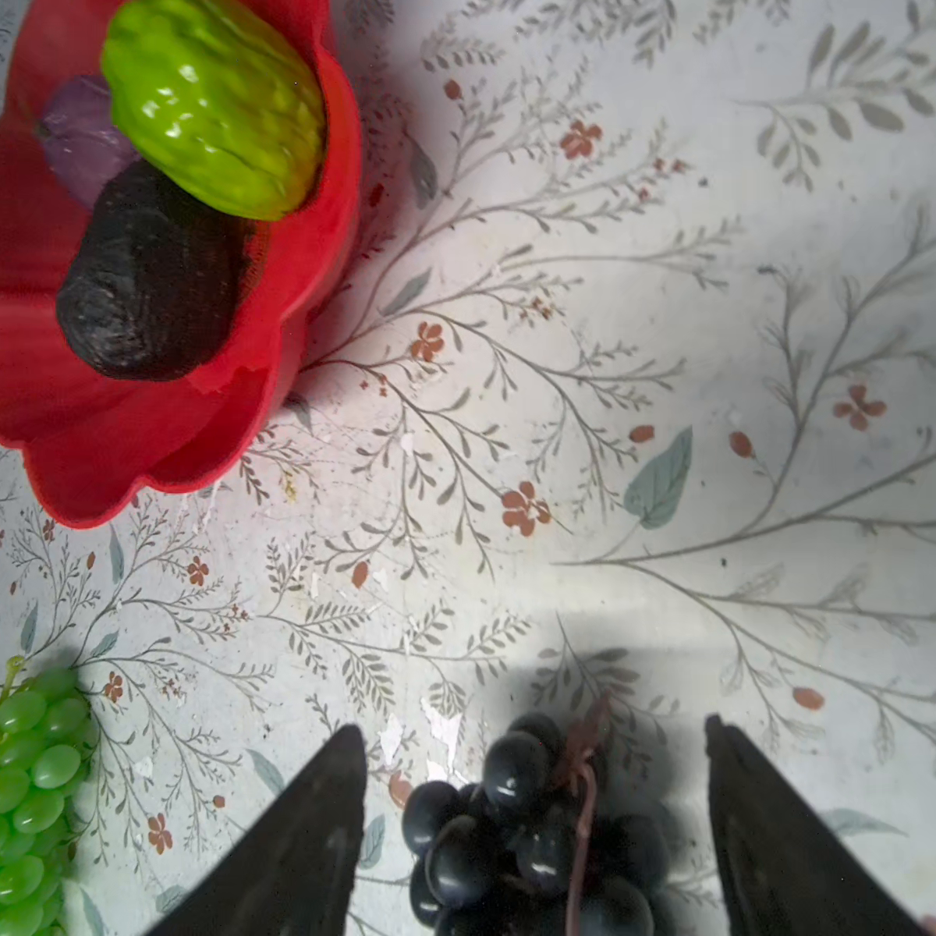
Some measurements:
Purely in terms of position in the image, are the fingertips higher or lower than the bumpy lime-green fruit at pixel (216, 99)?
Lower.
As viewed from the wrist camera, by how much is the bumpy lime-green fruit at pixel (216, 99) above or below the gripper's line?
Up: 4.3 in.
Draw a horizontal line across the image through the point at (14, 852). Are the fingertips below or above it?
Above.
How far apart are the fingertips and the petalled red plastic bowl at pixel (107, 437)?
10.2 in.
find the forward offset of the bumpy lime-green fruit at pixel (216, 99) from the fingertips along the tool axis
6.2 in.
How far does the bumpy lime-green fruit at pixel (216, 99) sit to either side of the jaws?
Left: 4.4 in.
